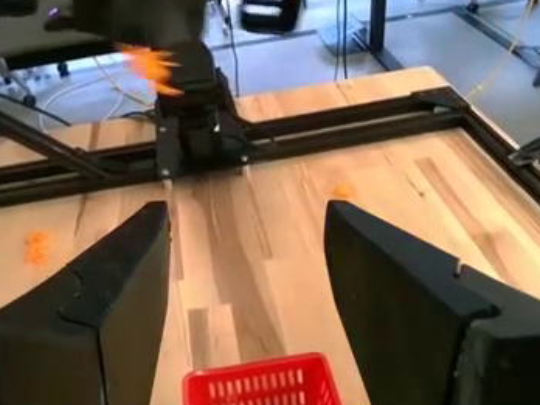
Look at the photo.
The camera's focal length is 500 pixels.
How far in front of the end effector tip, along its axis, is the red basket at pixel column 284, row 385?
20.7 cm
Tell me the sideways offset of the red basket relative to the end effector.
5.1 cm to the right
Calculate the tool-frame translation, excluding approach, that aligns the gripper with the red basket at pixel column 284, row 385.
5.1 cm to the right, 27.2 cm down
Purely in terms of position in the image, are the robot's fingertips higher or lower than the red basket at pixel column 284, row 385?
higher
